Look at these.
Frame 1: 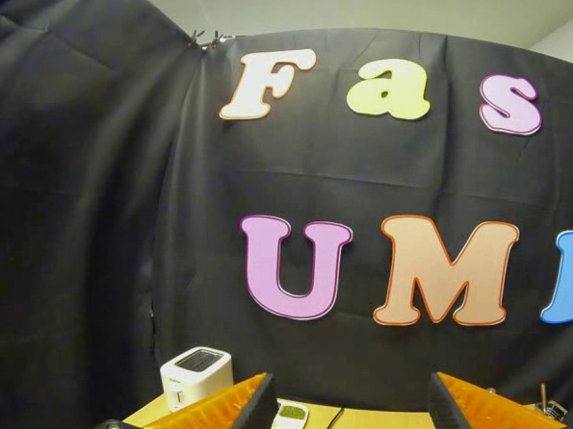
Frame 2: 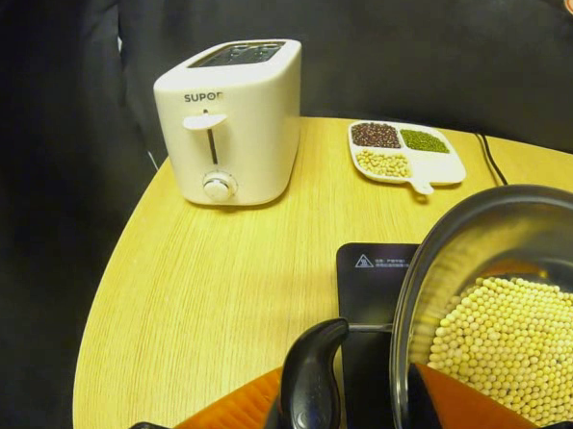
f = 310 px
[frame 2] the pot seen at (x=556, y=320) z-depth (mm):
143
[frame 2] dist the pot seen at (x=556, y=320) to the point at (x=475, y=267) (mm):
86
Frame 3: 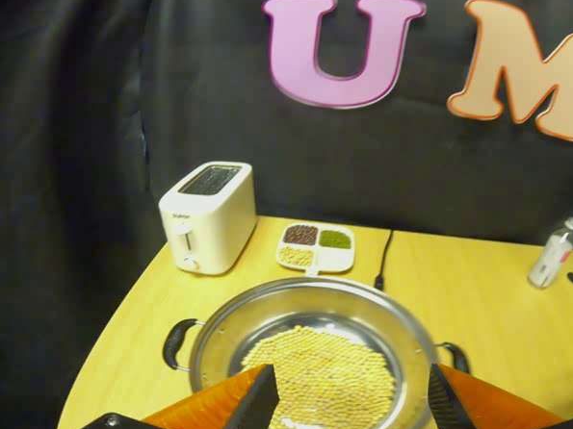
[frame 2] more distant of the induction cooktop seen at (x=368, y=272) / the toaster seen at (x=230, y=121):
toaster
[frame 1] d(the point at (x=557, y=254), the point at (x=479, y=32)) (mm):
964
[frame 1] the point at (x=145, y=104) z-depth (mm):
834
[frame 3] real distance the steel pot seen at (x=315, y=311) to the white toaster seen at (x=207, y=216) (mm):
241
